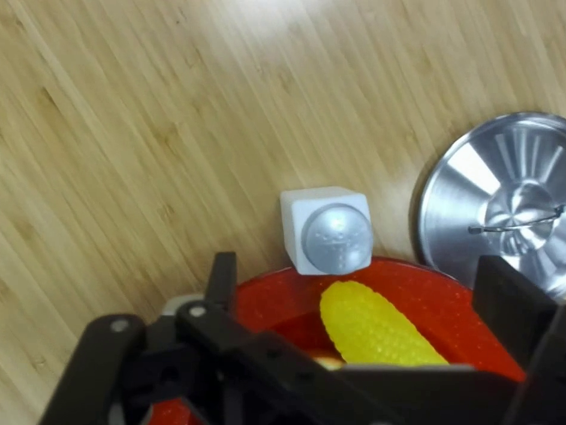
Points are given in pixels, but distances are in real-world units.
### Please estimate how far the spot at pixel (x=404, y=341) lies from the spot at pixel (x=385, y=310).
roughly 0.017 m

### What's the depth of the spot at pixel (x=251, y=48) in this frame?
roughly 0.233 m

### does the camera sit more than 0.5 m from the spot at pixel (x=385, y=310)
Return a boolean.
false

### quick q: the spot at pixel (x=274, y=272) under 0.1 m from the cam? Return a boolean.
false

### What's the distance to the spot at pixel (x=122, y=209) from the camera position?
roughly 0.243 m

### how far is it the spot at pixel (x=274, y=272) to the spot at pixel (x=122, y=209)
roughly 0.092 m

